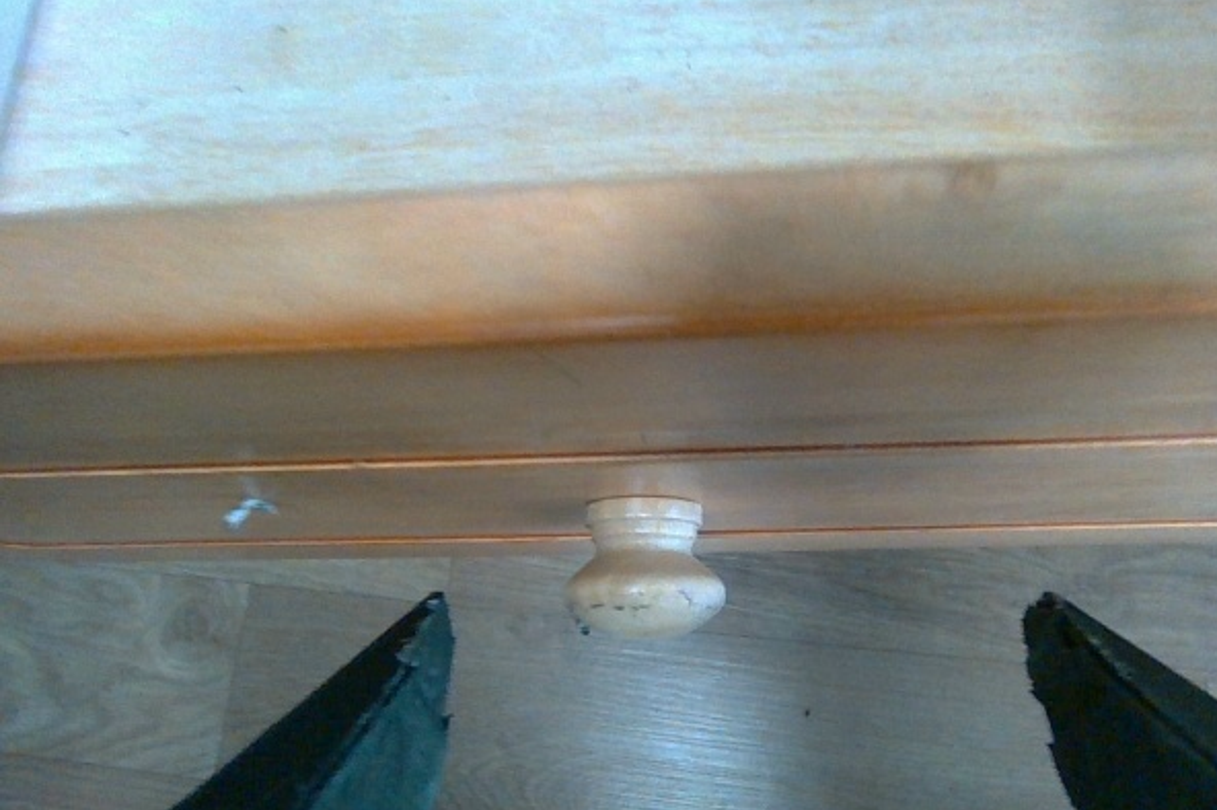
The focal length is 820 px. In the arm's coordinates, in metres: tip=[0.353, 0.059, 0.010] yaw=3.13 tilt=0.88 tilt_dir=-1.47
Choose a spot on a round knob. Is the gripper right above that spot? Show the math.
Round knob: pixel (642, 570)
Spot straight below the gripper: (730, 631)
Offset right in the picture ~ -0.012 m
Offset up in the picture ~ 0.008 m
Picture right, in the arm's axes = (cos(yaw), sin(yaw)) = (cos(3.13), sin(3.13)) = (-1.000, 0.012)
Picture up, in the arm's axes = (-sin(yaw), cos(yaw)) = (-0.012, -1.000)
Move = offset right * picture right + offset up * picture up = -0.012 * (-1.000, 0.012) + 0.008 * (-0.012, -1.000) = (0.012, -0.008) m
Target = tip + move = (0.353, 0.059) + (0.012, -0.008) = (0.365, 0.051) m
Length of the move = sqrt(0.012**2 + (-0.008)**2) = 0.014 m
Lined up (within 0.02 m)? 0.014 < 0.02, so yes
